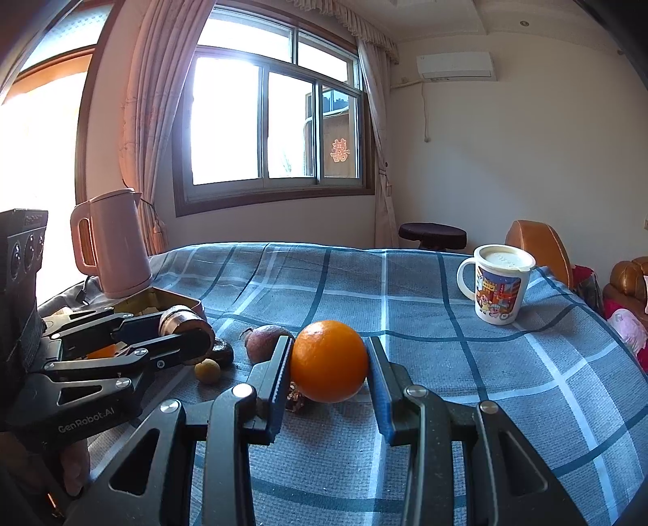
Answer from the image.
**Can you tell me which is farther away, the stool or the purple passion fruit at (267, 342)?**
Looks like the stool.

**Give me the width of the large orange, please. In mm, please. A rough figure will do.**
About 33 mm, judging by the image.

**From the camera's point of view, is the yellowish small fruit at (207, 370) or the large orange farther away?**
The yellowish small fruit, I'd say.

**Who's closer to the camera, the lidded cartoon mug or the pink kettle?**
The lidded cartoon mug, by the look of it.

